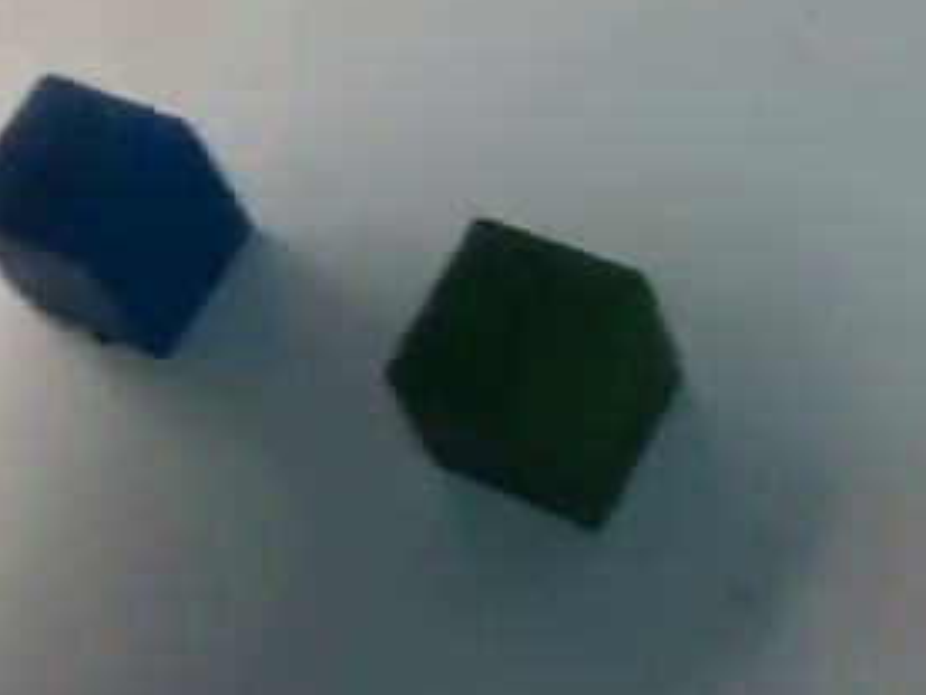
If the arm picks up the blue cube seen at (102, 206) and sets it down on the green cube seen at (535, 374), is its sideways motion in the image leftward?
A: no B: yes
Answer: A
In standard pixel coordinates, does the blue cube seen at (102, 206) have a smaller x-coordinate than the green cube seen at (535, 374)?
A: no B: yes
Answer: B
